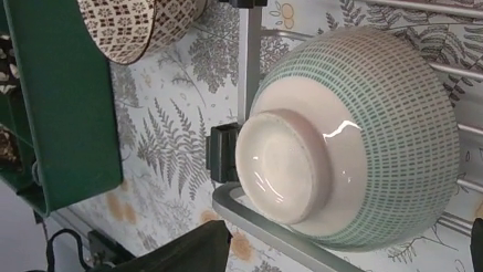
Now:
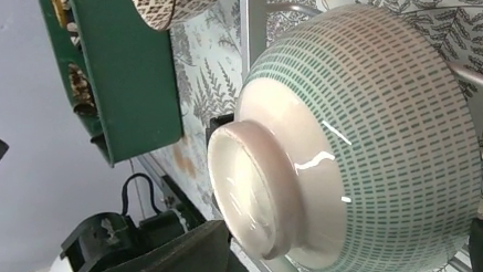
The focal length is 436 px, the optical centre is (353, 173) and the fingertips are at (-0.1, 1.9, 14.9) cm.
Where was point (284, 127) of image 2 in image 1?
[313, 108]
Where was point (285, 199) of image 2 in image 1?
[319, 160]
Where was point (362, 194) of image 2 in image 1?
[379, 152]
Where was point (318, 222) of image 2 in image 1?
[343, 180]
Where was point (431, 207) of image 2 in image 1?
[428, 162]
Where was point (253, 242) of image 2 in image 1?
[281, 211]
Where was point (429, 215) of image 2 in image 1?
[427, 169]
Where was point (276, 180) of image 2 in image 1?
[312, 145]
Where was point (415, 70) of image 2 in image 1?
[406, 63]
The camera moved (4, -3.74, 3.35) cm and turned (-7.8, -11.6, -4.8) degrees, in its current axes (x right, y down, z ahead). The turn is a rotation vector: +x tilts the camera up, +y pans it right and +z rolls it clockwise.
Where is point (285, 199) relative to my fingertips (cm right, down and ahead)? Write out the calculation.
Match in image 1: (319, 160)
Lens distortion: small
With the camera's turn undone = (319, 160) rotated by (7.8, 11.6, 4.8) degrees = (412, 101)
Disparity in x = 412 - 285 = 127 px
Pixels from centre = 412 - 353 = 59 px
Depth = (focal length * move right - pixels from centre * move ahead) / disparity = (436 * 4 - 59 * 3.35) / 127 = (1744 - 197.65) / 127 = 1546.35 / 127 = 12.2 cm
Right of the camera = (x - centre x) * depth / focal length = (285 - 353) * 12.2 / 436 = -1.9 cm
Down from the camera = (y - centre y) * depth / focal length = (199 - 173) * 12.2 / 436 = 0.7 cm
Offset = (right, down, depth) - fingertips = (-1.9, 0.7, 12.2) - (-0.1, 1.9, 14.9) = (-1.8, -1.2, -2.7) cm
Is that point where the fingertips would close? no
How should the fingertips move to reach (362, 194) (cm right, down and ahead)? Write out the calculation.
Match in image 1: (379, 152)
Lens distortion: small
With the camera's turn undone = (379, 152) rotated by (7.8, 11.6, 4.8) degrees = (475, 96)
Disparity in x = 475 - 362 = 113 px
Pixels from centre = 475 - 353 = 122 px
Depth = (focal length * move right - pixels from centre * move ahead) / disparity = (436 * 4 - 122 * 3.35) / 113 = (1744 - 408.7) / 113 = 1335.3 / 113 = 11.8 cm
Right of the camera = (x - centre x) * depth / focal length = (362 - 353) * 11.8 / 436 = 0.2 cm
Down from the camera = (y - centre y) * depth / focal length = (194 - 173) * 11.8 / 436 = 0.6 cm
Offset = (right, down, depth) - fingertips = (0.2, 0.6, 11.8) - (-0.1, 1.9, 14.9) = (0.3, -1.3, -3.1) cm
Is that point where the fingertips would close? no
